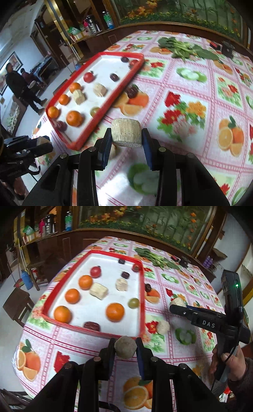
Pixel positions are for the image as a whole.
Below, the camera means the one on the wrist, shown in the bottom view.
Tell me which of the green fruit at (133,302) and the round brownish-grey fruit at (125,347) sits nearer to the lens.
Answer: Should be the round brownish-grey fruit.
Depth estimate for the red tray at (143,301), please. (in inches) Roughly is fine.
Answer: I'd estimate 8in.
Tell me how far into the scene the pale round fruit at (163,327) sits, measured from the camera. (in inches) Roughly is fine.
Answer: The depth is 8in.
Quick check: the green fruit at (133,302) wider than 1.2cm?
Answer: yes
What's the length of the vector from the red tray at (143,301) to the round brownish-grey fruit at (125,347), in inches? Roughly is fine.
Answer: The distance is about 5in.
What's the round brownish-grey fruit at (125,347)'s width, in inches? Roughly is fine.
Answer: Close to 1in.
